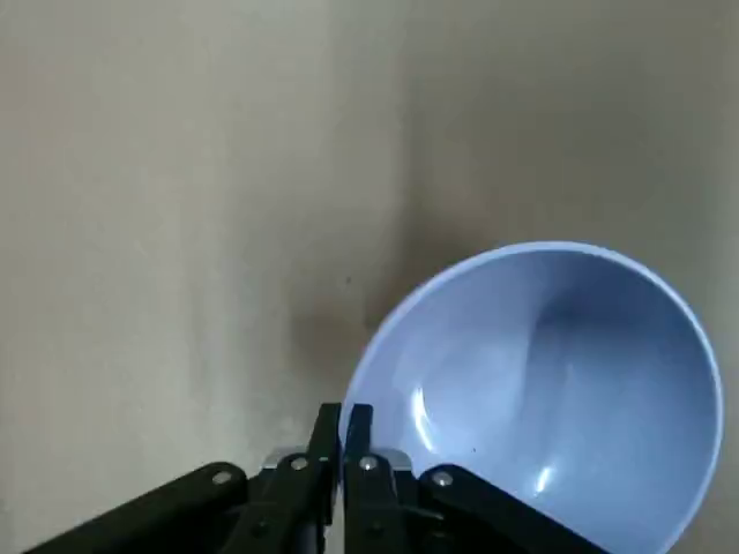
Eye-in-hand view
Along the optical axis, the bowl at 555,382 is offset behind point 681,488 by 27 mm.
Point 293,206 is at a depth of 191 mm.
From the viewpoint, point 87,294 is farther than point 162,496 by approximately 101 mm.
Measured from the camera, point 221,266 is 195 mm away.
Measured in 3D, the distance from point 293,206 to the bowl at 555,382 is 129 mm.
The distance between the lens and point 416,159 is 188 mm.
